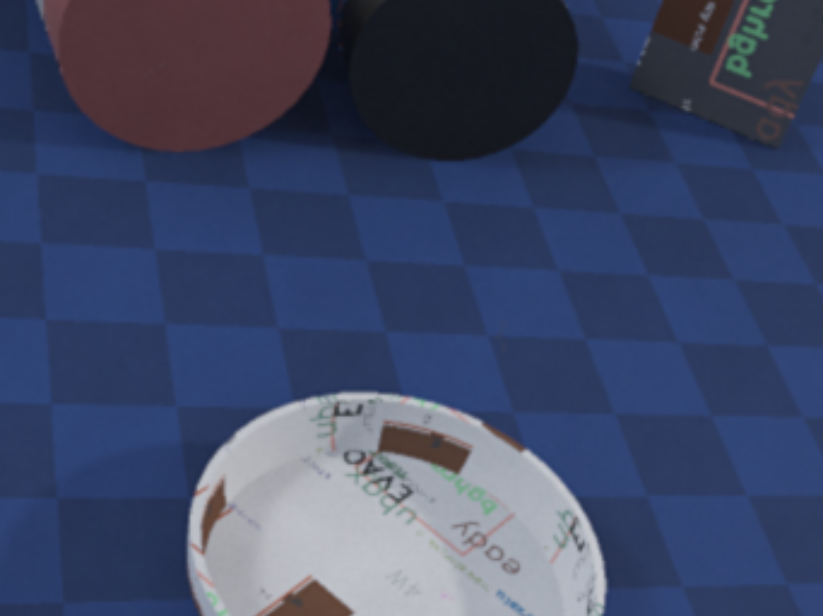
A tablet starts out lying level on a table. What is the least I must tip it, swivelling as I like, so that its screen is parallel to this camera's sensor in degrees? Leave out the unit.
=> 51
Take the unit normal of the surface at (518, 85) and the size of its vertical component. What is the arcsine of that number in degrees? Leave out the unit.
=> 0
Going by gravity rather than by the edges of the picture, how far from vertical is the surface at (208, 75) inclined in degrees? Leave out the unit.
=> 0
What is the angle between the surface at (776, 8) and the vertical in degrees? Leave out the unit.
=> 0
